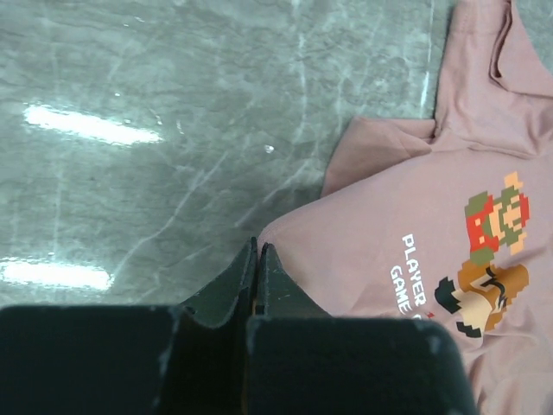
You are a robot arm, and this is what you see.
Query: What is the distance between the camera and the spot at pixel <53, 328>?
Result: around 33 millimeters
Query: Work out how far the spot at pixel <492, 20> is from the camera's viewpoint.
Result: around 330 millimeters
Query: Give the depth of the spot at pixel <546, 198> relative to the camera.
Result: around 395 millimeters
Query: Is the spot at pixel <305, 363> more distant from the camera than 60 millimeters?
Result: no
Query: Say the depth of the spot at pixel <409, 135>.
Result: around 304 millimeters
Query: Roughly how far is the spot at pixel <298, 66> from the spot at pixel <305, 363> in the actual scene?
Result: around 269 millimeters
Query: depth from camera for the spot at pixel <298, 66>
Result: around 267 millimeters
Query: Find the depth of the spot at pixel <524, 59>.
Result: around 354 millimeters
